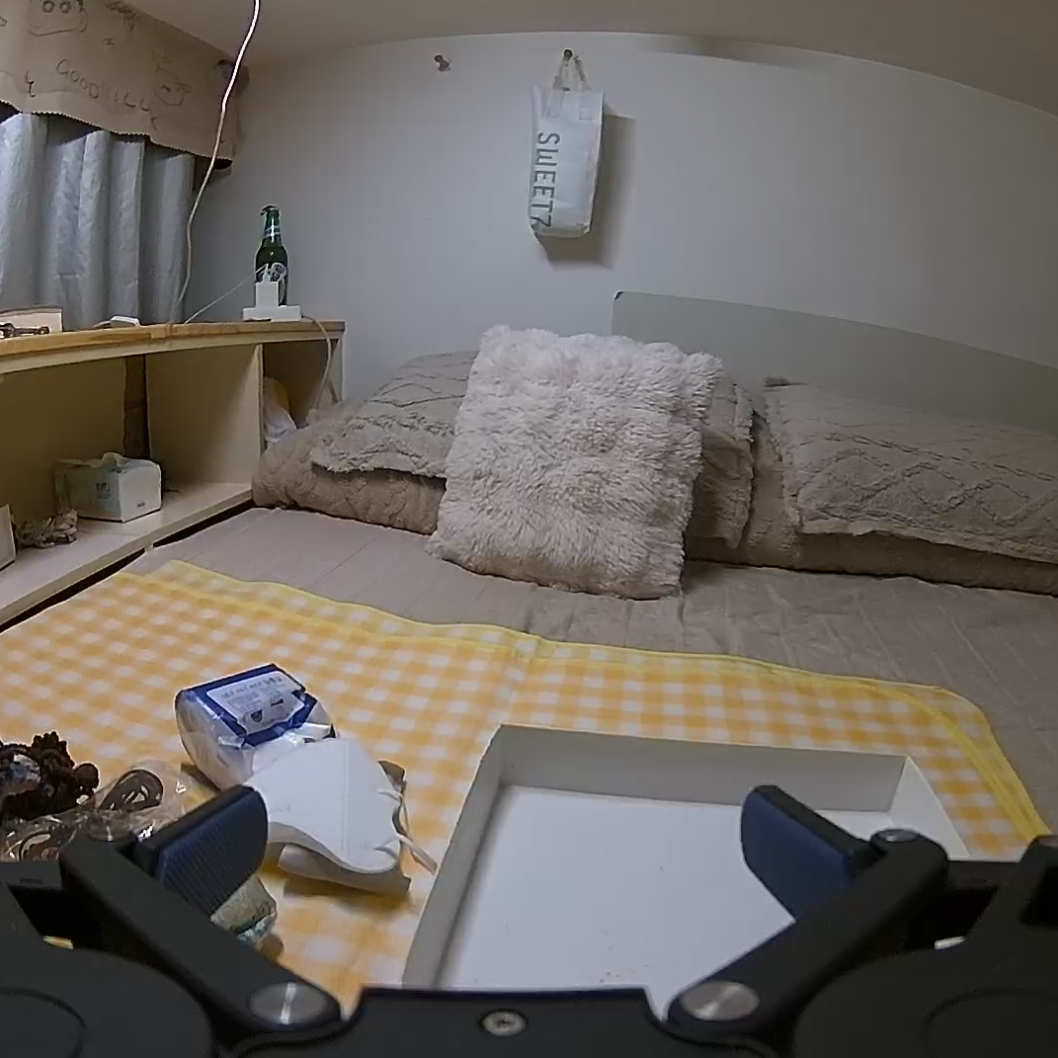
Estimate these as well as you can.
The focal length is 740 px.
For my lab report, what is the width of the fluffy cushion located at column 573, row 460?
347 mm.
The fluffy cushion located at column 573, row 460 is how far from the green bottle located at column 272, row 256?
901 mm.
